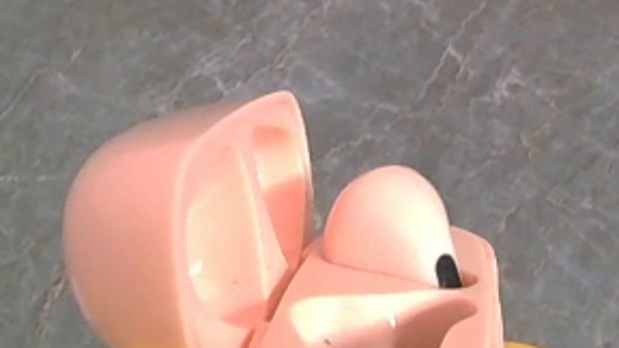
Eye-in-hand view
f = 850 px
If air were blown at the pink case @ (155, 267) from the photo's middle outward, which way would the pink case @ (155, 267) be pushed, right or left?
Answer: left
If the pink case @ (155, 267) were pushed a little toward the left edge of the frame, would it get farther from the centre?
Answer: yes
